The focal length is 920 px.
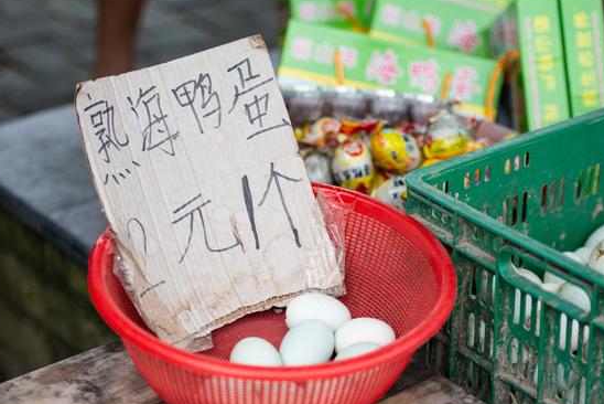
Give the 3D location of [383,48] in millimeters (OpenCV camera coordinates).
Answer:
(229, -435, 2602)

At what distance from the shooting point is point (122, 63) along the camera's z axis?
334 cm

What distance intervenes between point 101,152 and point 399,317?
59 centimetres

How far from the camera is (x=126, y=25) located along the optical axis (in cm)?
333

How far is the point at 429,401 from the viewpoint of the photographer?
1.53 meters

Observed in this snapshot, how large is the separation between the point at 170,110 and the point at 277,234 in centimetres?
29

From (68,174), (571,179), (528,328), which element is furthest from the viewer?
(68,174)

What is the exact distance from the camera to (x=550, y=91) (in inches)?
95.7

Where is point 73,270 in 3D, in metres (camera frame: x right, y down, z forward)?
(-0.68, 0.20, 2.74)

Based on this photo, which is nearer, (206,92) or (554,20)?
(206,92)

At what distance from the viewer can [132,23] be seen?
3.34 m

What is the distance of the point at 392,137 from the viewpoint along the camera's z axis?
2.22 meters

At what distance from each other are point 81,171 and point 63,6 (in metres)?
2.94

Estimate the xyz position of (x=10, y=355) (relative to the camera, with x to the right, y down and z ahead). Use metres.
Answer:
(-1.01, 0.53, 3.21)

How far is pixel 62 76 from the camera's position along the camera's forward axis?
193 inches

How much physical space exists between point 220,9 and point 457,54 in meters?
3.24

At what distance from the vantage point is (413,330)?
1.35 metres

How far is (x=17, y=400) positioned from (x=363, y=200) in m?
0.71

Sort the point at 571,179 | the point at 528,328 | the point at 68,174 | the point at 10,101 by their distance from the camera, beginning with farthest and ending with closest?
the point at 10,101
the point at 68,174
the point at 571,179
the point at 528,328

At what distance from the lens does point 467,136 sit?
2.25 metres

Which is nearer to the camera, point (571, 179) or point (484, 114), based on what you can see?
point (571, 179)

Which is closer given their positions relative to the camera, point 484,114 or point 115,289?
point 115,289

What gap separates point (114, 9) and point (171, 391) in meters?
2.18
